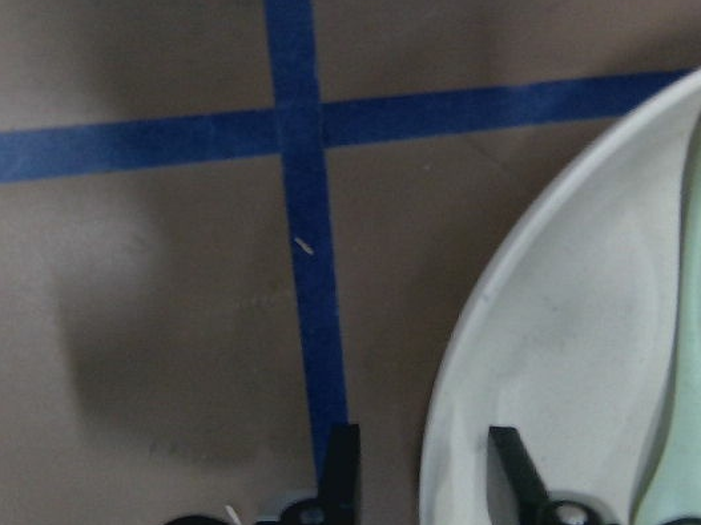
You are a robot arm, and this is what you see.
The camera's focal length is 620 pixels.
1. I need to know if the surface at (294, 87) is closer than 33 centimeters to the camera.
yes
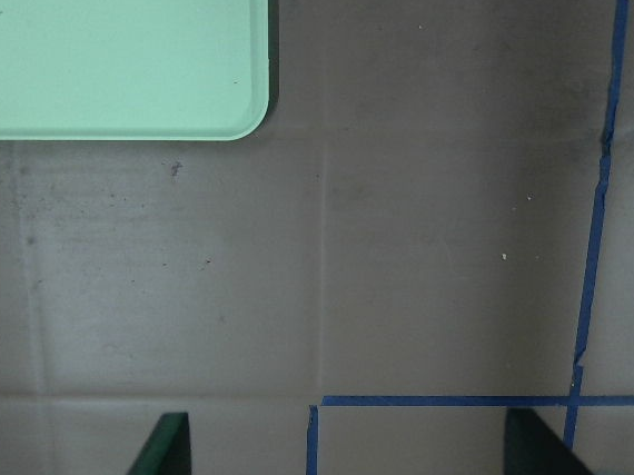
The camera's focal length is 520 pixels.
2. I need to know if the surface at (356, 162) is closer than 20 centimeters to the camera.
no
